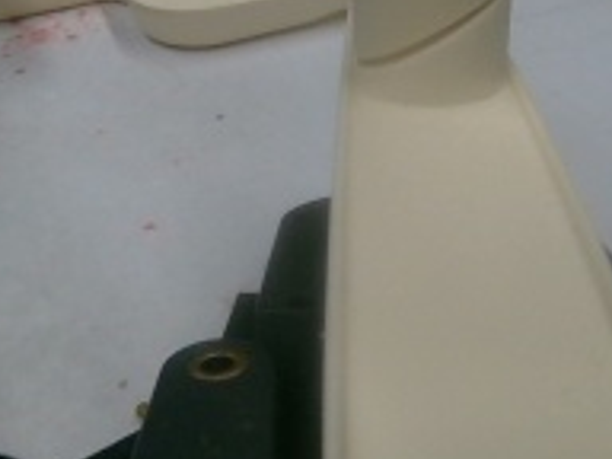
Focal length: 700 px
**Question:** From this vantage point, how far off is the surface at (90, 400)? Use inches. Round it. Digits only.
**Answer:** 7

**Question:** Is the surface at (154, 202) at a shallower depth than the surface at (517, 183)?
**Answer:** no

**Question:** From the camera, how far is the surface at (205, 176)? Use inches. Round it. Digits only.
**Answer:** 10

